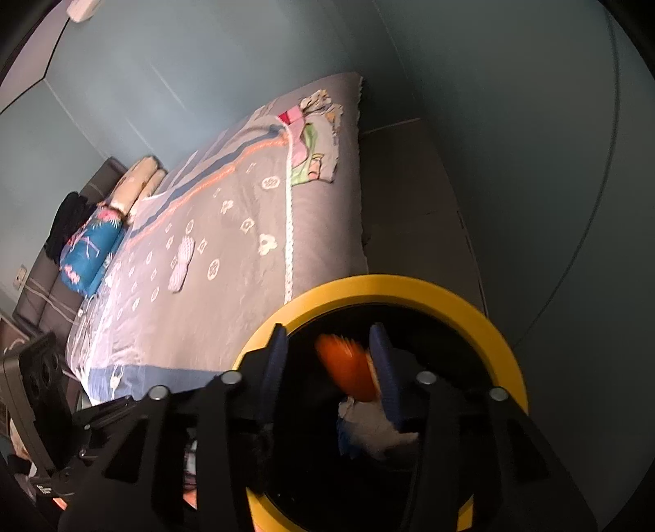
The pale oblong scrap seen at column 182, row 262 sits 548 millimetres from the camera.
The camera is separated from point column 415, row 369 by 84 millimetres.
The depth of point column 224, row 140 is 1281 millimetres.
